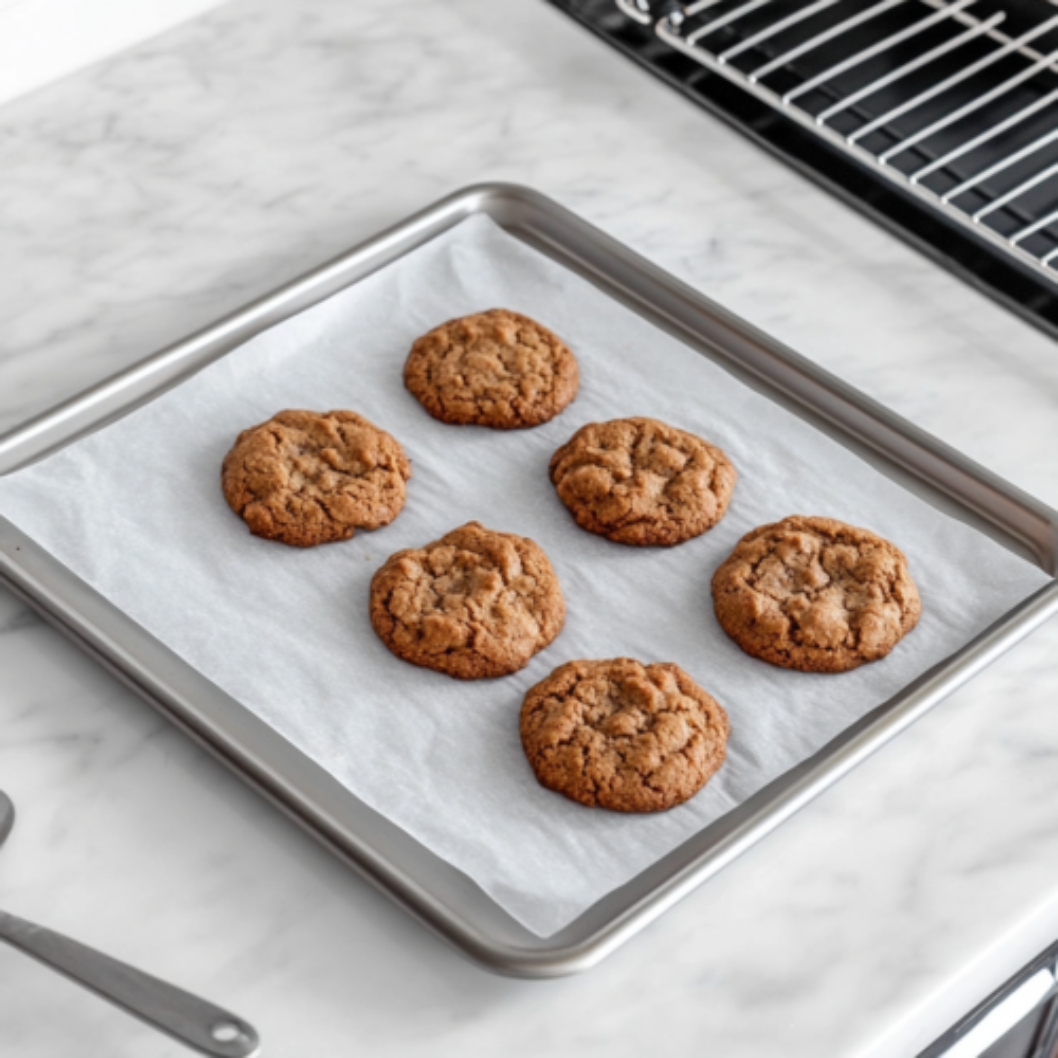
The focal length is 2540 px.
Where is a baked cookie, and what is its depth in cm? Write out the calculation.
Position in the image: (815, 595)
Edge pixels: (714, 587), (921, 604)
Size in pixels = √((921 - 714)² + (604 - 587)²) = 208 px
True size ≈ 8.0 cm
Distance = focal length · true size / size in pixels = 2540 · 8.0 / 208 = 97.7 cm
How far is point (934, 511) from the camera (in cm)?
102.0
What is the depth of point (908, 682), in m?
0.964
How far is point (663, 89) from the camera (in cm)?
121.9
